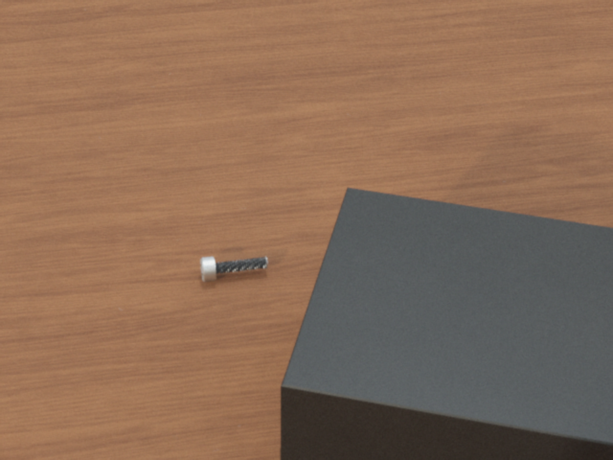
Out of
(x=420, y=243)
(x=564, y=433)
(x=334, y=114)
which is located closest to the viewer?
(x=564, y=433)

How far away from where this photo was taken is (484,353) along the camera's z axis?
0.637 m

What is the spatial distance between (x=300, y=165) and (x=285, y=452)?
30.3cm

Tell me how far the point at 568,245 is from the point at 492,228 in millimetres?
41

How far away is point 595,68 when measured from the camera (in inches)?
39.79

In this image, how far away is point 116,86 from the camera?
38.60 inches

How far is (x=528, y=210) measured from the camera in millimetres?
875

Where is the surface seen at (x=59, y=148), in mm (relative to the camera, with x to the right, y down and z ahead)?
(-172, -57, 920)

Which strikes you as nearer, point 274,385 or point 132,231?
point 274,385

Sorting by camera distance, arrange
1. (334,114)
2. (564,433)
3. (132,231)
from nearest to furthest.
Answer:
1. (564,433)
2. (132,231)
3. (334,114)

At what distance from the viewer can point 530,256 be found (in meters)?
0.693

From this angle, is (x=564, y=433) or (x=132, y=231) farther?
(x=132, y=231)

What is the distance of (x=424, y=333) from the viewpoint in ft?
2.122

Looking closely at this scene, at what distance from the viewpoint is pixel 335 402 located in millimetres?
618

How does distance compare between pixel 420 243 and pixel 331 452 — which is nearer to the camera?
pixel 331 452

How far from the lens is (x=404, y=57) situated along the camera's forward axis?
101.9cm

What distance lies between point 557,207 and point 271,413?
26.4 centimetres

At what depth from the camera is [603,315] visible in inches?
25.94

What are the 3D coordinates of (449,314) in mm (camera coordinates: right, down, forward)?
(71, 42, 658)

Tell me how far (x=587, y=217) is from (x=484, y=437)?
0.299m

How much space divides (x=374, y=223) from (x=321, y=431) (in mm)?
131

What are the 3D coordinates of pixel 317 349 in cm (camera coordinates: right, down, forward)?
(0.5, 5.8, 63.7)

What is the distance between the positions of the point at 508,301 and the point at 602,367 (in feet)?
0.200
